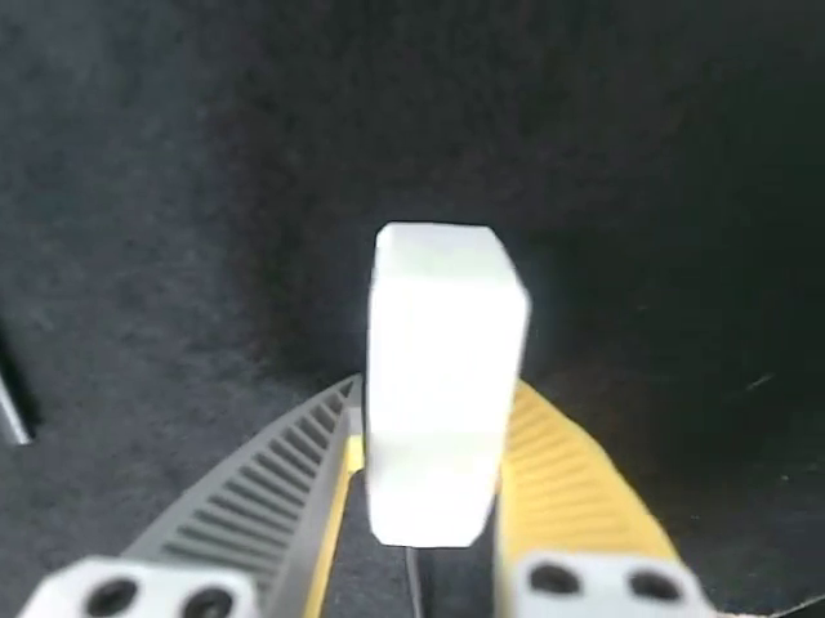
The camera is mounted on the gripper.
The photo places the smooth white boxy socket at (447, 295) at a depth of 8 cm.
For the smooth white boxy socket at (447, 295), the width is 2 cm.
The actual length of the smooth white boxy socket at (447, 295) is close to 5 cm.
